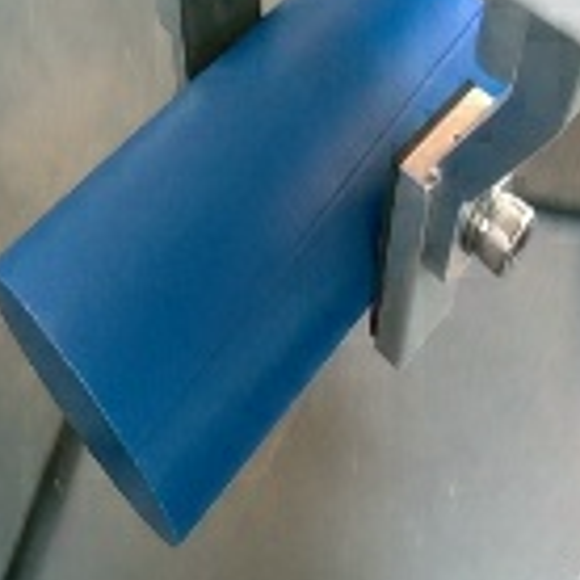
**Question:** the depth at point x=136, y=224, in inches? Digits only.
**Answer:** 4.2

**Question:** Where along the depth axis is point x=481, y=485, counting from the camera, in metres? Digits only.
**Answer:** 0.216

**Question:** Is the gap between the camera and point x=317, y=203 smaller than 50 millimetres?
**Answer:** no

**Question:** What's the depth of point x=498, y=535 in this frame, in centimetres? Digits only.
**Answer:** 20.7

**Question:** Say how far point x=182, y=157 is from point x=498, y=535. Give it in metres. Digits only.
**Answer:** 0.147

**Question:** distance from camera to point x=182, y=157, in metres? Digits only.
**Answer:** 0.113

